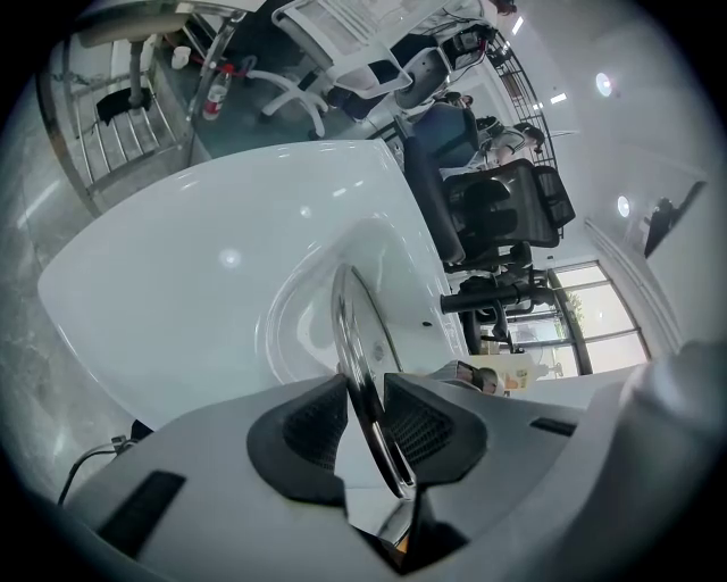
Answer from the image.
depth of the spot at (484, 264)
[meters]
=> 0.804 m
Please report the distance between the lens and the spot at (491, 235). [meters]
=> 0.762 m
Estimate how far from the lens the spot at (379, 179) is. [meters]
=> 0.224 m
distance the spot at (498, 192) and the spot at (484, 264)
[meters]
=> 0.390 m
quick q: the spot at (327, 209) farther from cam than the spot at (281, 138)? Return a boolean.
=> false
